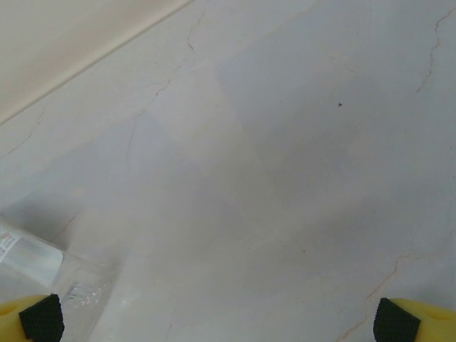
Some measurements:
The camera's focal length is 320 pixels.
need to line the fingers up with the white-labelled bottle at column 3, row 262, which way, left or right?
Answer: left
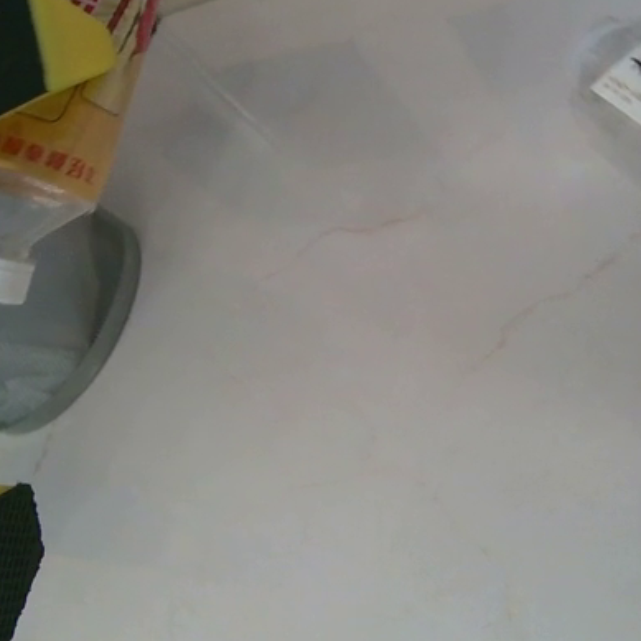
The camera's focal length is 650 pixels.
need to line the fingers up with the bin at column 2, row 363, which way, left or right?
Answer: left
